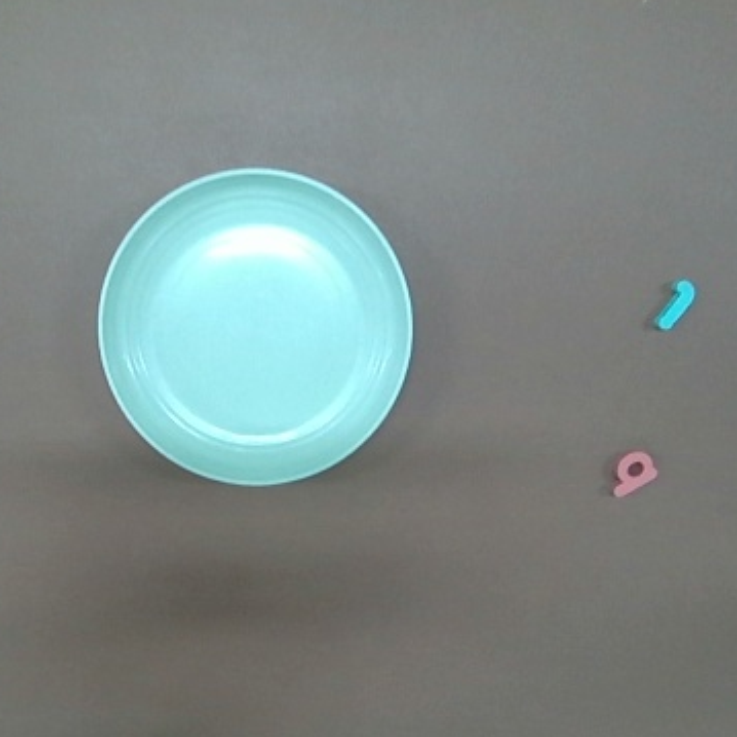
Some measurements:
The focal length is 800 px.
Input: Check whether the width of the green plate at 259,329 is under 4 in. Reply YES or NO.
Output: NO.
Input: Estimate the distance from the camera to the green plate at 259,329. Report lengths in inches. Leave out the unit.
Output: 20.5
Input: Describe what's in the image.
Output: A round mint-green plate sits on a plain grey-brown surface, with a small blue piece and a small pink piece, both shaped like characters, off to its right.
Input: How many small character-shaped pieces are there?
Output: Two
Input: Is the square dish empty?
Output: The dish is round, not square, and yes, it's empty.
